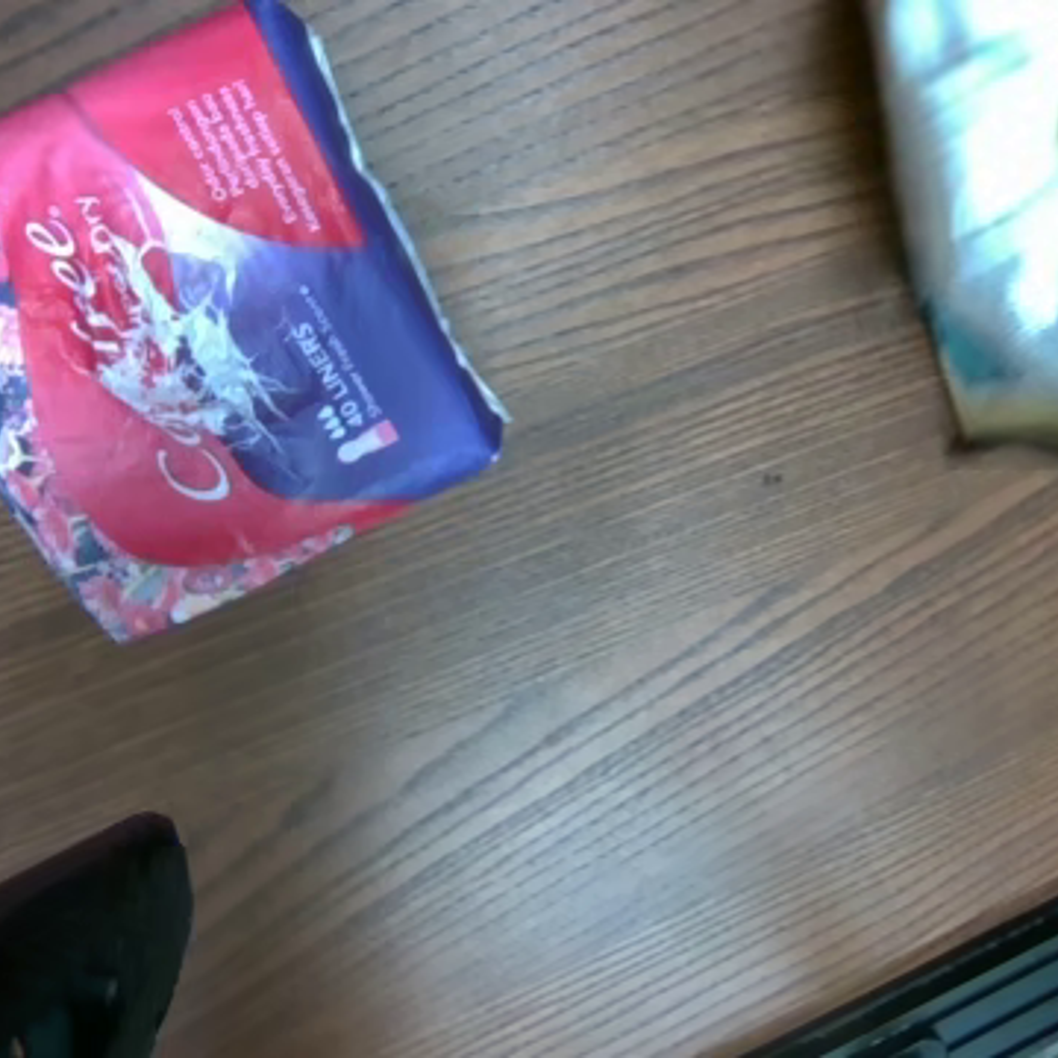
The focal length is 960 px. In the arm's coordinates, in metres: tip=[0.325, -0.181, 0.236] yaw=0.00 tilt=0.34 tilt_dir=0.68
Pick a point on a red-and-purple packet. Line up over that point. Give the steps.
Red-and-purple packet: at (133, 277)
Where the gripper would land: (476, 461)
Offset right in the picture ≈ -0.085 m
Offset up in the picture ≈ 0.059 m
Picture right, in the arm's axes = (cos(yaw), sin(yaw)) = (cos(0.00), sin(0.00)) = (1.000, 0.000)
Picture up, in the arm's axes = (-sin(yaw), cos(yaw)) = (0.000, 1.000)
Move = offset right × picture right + offset up × picture up = -0.085 × (1.000, 0.000) + 0.059 × (0.000, 1.000) = (-0.085, 0.059) m
Target = tip + move = (0.325, -0.181) + (-0.085, 0.059) = (0.240, -0.122) m
Distance to move = √((-0.085)² + 0.059²) = 0.103 m
Lined up before the move (within 0.02 m)? 0.103 ≥ 0.02, so no
